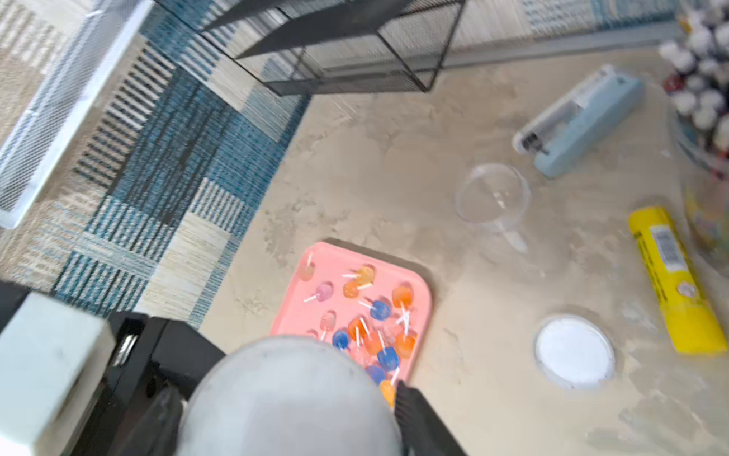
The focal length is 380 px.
Q: Where along the depth axis is the tray near x=340, y=259, counting from the camera? No need to be exact.
A: Approximately 21 inches.
Q: How far from the camera would you say the spot at x=214, y=95 is? No need to be exact.
A: Approximately 27 inches.
Q: i need the depth for the spot at x=109, y=139
No need to be exact.
A: Approximately 22 inches.
Q: The tray near x=340, y=259 from the spot at x=162, y=310, distance? No need to be exact.
A: Approximately 16 inches.
Q: Let me know the depth of the spot at x=162, y=310. No need to be exact.
A: Approximately 27 inches.
Q: Please determine how far apart the spot at x=214, y=95 and the spot at x=701, y=88 are. No need to be exact.
A: Approximately 26 inches.
